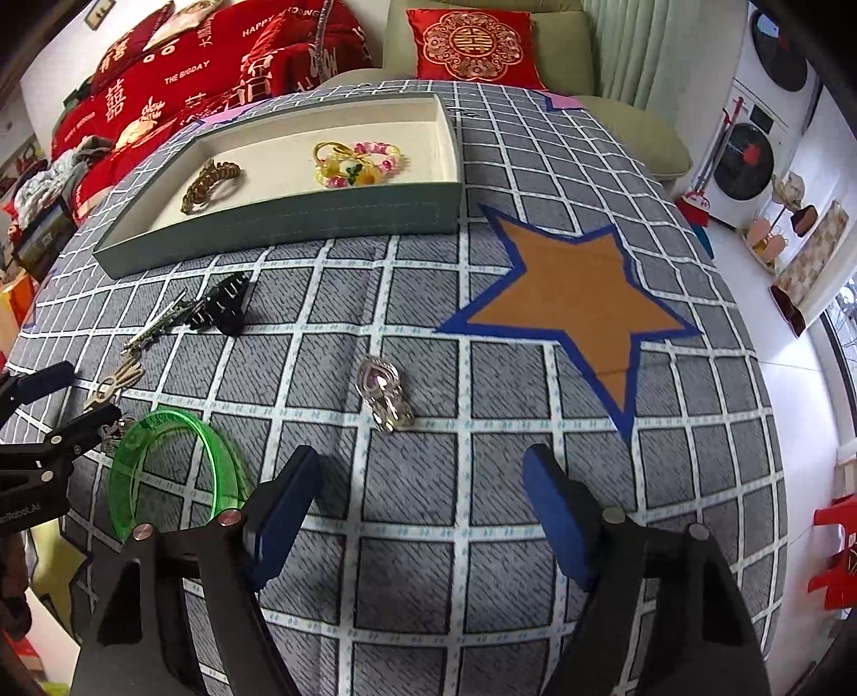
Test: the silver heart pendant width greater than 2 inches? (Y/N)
N

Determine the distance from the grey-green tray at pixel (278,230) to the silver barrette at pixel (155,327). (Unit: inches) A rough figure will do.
4 inches

